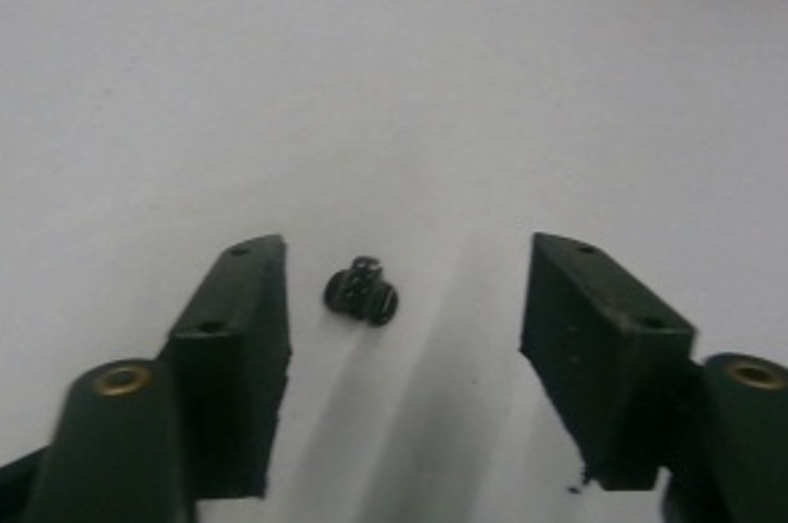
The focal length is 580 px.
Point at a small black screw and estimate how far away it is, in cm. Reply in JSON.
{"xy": [361, 289], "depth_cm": 17.6}
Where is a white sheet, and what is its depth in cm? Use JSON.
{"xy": [12, 161], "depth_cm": 16.0}
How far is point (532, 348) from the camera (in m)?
0.113
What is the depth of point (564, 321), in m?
0.097
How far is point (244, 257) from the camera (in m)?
0.103
